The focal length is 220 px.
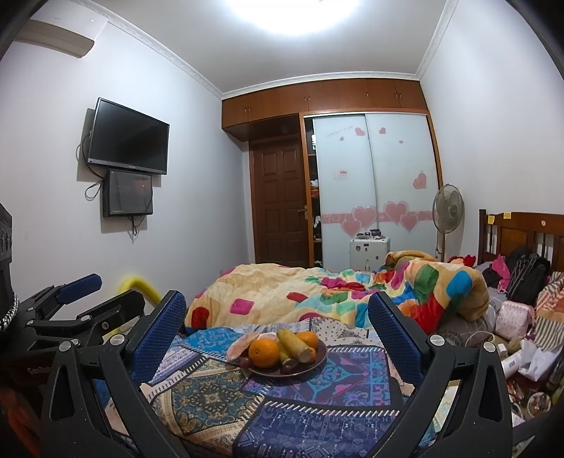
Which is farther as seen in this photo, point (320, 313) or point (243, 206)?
point (243, 206)

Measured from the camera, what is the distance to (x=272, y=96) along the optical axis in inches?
89.92

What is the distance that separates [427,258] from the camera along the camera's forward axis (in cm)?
101.1

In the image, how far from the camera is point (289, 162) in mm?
2903

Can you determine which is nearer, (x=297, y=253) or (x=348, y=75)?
(x=348, y=75)

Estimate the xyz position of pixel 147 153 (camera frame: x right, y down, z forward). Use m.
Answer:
(-0.920, -0.580, 1.304)

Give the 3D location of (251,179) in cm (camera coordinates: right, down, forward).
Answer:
(-34.4, -79.5, 310.0)

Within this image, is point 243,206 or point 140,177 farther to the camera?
point 243,206

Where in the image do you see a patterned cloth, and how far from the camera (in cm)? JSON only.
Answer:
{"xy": [219, 391], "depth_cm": 32.5}

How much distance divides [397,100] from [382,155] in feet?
2.481

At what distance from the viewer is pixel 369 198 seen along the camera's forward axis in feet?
6.927

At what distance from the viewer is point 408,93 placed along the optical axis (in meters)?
1.798

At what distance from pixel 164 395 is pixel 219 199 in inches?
92.21

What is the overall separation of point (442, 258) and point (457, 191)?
28.79 inches

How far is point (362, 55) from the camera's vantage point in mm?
1589

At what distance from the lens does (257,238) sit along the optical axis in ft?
10.309

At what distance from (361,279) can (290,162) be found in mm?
2146

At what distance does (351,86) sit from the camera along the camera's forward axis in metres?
1.994
